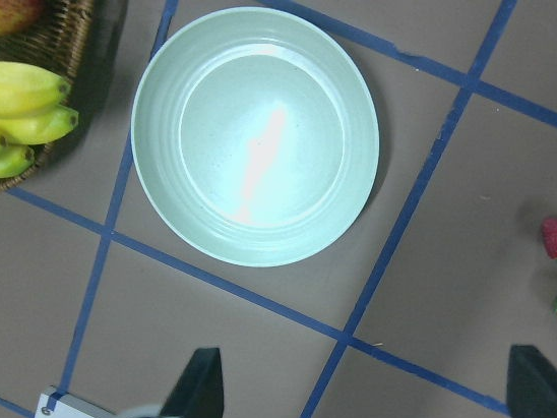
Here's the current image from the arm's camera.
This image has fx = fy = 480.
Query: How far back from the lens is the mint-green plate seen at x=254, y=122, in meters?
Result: 0.379m
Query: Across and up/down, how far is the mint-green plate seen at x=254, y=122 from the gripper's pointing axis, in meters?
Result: 0.077m left, 0.087m up
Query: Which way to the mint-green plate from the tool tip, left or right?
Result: left
